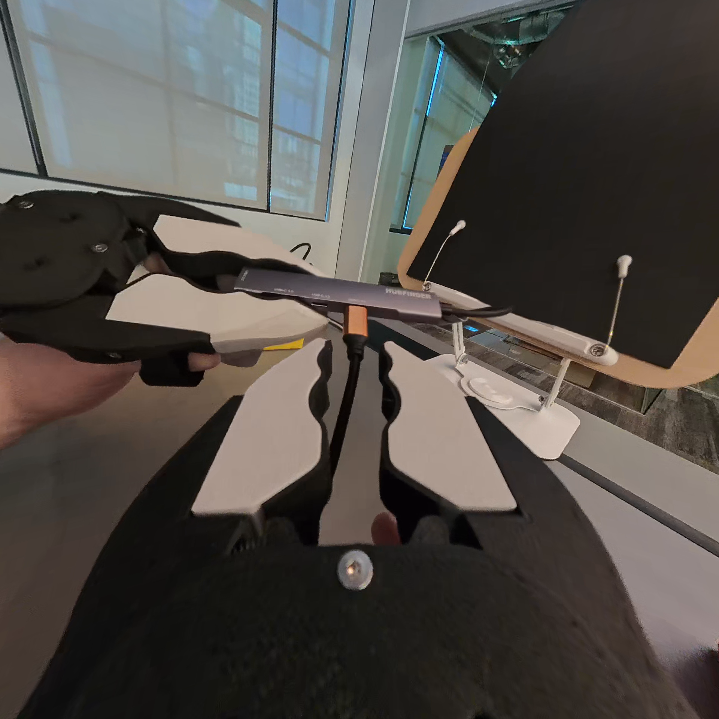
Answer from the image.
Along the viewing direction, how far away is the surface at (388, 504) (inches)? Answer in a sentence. The surface at (388, 504) sits 3.0 in from the camera.
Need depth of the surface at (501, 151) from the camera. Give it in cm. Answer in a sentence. The surface at (501, 151) is at a depth of 37.0 cm.
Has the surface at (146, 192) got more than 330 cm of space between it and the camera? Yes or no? No
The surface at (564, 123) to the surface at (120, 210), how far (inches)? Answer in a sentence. As the crow flies, the surface at (564, 123) to the surface at (120, 210) is 17.4 in.
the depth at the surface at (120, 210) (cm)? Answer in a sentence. In camera coordinates, the surface at (120, 210) has a depth of 14.8 cm.
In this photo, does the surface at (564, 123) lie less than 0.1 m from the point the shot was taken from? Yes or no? No
